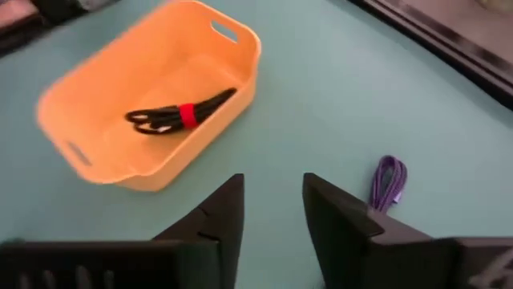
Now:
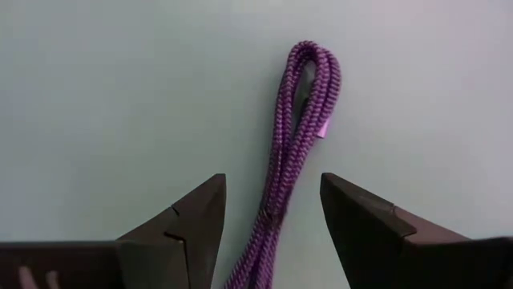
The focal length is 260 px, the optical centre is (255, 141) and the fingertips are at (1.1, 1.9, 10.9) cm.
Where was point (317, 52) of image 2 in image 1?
[395, 160]
